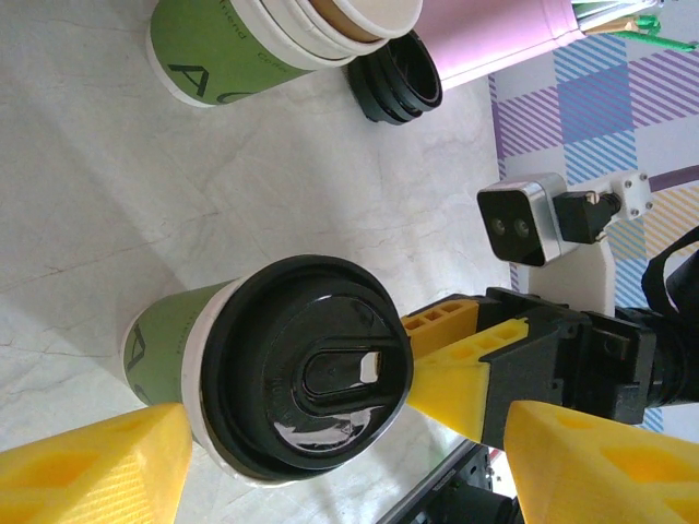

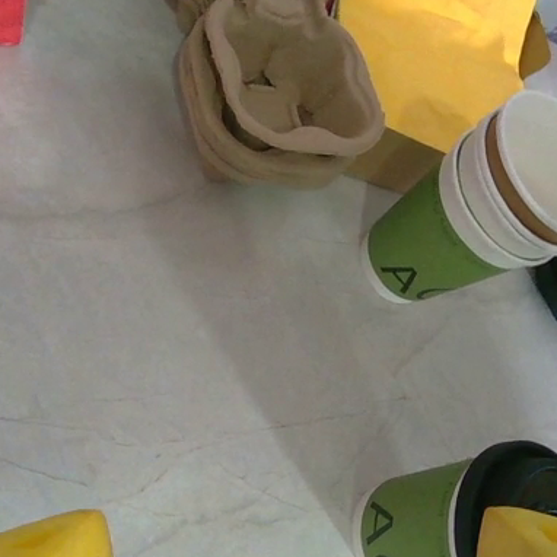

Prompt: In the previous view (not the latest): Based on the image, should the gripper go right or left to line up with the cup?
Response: Left

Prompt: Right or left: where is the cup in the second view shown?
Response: Right

